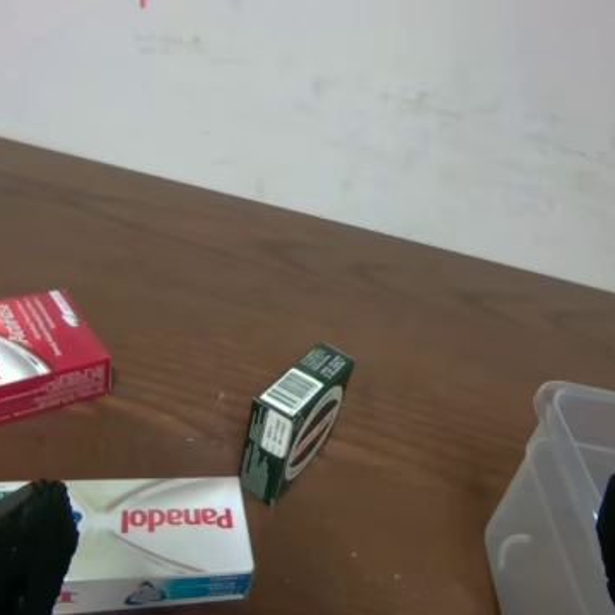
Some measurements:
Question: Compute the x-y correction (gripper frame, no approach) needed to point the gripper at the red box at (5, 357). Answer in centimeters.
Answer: Left by 16.6 centimeters and down by 7.8 centimeters.

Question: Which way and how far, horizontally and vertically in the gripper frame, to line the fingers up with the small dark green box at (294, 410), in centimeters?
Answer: Left by 1.3 centimeters and down by 8.5 centimeters.

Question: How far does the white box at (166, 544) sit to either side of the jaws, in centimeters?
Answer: Left by 6.4 centimeters.

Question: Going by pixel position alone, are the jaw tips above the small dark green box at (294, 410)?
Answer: No.

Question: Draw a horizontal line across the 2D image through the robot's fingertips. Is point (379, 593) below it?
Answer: Yes.

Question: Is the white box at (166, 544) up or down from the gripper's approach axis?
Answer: Down.

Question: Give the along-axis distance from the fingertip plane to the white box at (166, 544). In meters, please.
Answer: 0.091 meters.

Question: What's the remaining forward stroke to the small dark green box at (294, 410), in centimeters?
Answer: 14.1 centimeters.

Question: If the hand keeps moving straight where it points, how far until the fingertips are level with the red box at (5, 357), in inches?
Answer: 7.0 inches.

